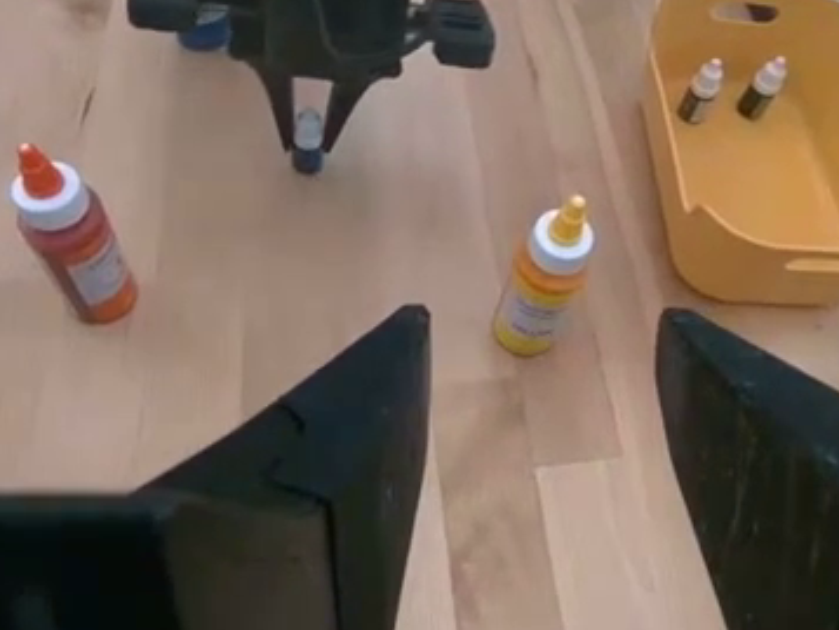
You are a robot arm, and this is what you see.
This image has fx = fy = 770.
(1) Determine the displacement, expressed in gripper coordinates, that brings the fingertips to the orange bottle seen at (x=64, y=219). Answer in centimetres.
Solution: left by 18.5 centimeters; down by 5.7 centimeters; forward by 20.6 centimeters
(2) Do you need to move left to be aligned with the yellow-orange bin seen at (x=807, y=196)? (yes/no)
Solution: no
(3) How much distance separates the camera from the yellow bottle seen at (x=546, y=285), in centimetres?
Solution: 35.1 centimeters
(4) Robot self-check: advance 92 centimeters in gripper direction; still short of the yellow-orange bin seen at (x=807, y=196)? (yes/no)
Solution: no
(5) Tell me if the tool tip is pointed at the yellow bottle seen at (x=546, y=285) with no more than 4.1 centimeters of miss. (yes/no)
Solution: no
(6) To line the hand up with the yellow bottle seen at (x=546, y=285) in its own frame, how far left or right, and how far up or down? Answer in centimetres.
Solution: right by 2.2 centimeters; down by 9.5 centimeters
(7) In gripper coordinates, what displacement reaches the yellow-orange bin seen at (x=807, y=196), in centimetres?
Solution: right by 20.7 centimeters; down by 10.3 centimeters; forward by 37.5 centimeters
